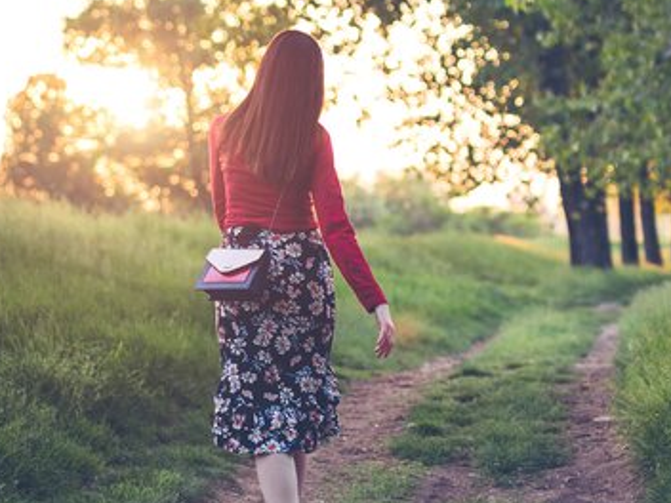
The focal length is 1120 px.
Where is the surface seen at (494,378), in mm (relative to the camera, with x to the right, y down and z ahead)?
(1685, 1336, 11865)

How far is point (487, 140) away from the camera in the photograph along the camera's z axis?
89.2ft

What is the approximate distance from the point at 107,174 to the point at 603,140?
42321 millimetres

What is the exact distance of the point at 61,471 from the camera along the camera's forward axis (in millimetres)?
7216

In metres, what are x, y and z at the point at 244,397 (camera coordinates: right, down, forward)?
(-0.46, 0.74, 5.76)

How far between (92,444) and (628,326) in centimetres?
800

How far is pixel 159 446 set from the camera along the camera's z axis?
8.38m

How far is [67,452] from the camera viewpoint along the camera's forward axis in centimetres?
739

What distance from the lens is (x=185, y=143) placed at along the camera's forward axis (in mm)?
56136

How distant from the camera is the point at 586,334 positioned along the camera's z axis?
16.4 meters

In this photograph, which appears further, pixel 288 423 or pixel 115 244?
pixel 115 244

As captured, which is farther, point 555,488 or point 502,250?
point 502,250

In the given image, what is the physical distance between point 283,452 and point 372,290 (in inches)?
36.5

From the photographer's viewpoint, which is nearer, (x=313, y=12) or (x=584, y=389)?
(x=584, y=389)

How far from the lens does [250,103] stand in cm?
576

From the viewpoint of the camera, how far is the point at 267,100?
18.6 ft

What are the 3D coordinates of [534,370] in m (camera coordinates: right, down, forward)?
(2.17, 1.29, 12.17)

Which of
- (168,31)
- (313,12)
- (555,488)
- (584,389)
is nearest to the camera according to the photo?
(555,488)

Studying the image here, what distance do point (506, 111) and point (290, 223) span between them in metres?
21.9

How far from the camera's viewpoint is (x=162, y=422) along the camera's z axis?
29.4 feet

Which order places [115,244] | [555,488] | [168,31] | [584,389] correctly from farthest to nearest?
1. [168,31]
2. [115,244]
3. [584,389]
4. [555,488]

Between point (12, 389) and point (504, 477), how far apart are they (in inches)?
134

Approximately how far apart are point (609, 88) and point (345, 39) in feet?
19.8
